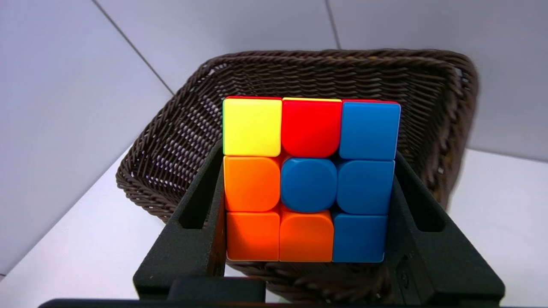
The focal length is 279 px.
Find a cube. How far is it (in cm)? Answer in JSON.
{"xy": [308, 179], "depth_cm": 9.6}
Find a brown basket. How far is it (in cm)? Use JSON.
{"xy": [325, 63], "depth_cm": 25.8}
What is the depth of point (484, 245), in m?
0.211
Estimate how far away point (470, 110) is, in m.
0.168
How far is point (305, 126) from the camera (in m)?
0.092
